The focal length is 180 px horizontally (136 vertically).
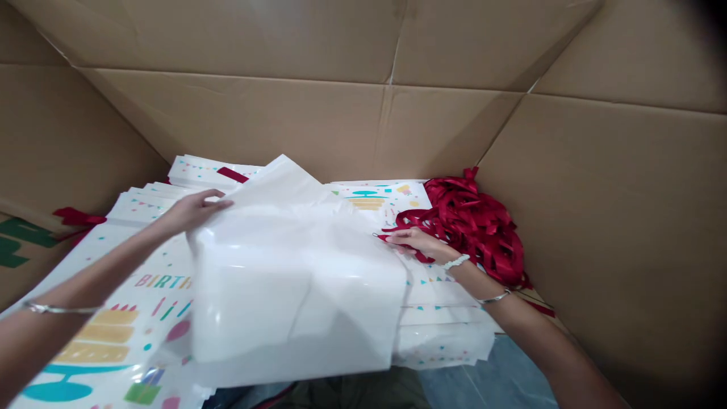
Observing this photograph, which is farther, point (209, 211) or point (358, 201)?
point (358, 201)

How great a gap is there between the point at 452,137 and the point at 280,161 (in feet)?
1.699

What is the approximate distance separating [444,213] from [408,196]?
157mm

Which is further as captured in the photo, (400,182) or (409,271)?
(400,182)

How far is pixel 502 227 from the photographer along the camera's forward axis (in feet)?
1.643

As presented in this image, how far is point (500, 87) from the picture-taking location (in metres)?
0.440

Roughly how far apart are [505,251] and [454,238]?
5.41 inches

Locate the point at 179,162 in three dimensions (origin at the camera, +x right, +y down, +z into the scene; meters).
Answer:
(-0.581, -0.181, 0.565)

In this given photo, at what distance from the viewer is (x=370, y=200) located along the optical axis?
64.0cm

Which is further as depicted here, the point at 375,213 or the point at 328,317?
the point at 375,213

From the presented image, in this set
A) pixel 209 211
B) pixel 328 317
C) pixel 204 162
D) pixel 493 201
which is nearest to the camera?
pixel 328 317

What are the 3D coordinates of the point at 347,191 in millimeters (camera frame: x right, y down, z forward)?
(-56, -74, 684)

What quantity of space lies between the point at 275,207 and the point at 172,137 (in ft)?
1.578

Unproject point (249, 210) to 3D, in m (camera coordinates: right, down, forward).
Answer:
(-0.243, 0.014, 0.386)

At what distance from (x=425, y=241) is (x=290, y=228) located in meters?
0.290

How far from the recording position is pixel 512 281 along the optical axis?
392 millimetres

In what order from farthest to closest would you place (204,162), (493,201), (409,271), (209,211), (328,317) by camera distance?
(204,162)
(493,201)
(409,271)
(209,211)
(328,317)

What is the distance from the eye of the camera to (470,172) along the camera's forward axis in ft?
2.126

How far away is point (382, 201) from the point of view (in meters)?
0.641

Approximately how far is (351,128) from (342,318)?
23.96 inches

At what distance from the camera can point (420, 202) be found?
606 millimetres

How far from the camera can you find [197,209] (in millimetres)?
298

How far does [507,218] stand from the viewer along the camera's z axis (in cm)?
47.9
